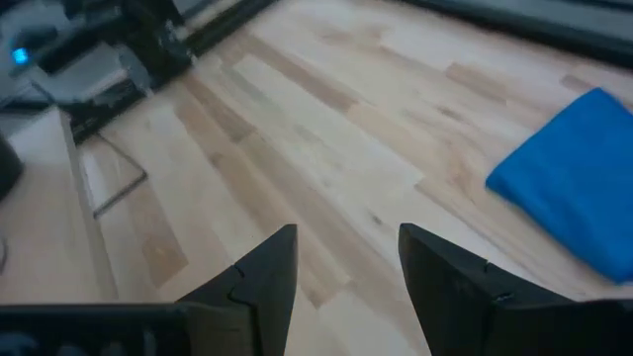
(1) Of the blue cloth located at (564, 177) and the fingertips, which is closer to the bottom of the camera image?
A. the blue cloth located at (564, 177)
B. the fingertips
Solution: B
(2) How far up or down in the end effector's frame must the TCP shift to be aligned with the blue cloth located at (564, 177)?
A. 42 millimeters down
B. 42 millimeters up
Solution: A
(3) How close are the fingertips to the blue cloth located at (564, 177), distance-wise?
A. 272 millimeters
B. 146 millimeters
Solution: A
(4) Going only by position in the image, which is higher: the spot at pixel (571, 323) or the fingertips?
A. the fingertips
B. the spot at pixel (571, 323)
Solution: A
